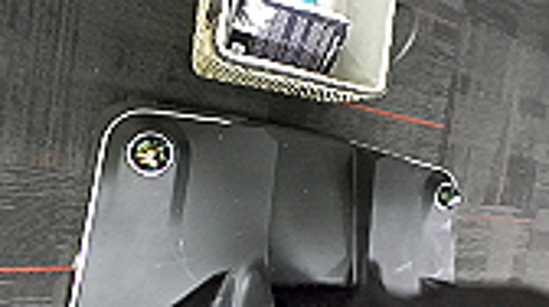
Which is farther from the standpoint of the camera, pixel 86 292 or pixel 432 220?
pixel 432 220

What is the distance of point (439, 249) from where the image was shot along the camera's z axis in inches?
22.79

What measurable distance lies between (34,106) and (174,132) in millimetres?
352

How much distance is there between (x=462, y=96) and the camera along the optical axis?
993 millimetres

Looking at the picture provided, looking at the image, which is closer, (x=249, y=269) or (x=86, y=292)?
(x=86, y=292)

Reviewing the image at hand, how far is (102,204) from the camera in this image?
1.130ft

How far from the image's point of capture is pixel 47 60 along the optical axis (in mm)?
535

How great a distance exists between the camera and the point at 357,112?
0.831 metres

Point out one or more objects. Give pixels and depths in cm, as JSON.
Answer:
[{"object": "dark striped packet", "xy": [285, 34], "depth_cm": 59.5}, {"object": "dark grey carpet floor", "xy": [57, 73], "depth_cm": 54.4}, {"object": "basket", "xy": [282, 76], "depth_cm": 56.8}]

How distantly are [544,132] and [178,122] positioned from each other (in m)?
1.501

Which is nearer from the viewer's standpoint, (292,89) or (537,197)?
(292,89)

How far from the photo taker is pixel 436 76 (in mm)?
938

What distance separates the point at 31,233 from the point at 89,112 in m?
0.255

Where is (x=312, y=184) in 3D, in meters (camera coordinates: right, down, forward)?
(0.072, 0.040, 0.511)

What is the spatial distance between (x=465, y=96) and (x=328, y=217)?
81.3cm

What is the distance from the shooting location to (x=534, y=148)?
1188mm

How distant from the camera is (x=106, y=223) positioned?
1.136 ft

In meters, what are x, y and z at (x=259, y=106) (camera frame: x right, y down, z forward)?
(-0.026, -0.135, 0.713)
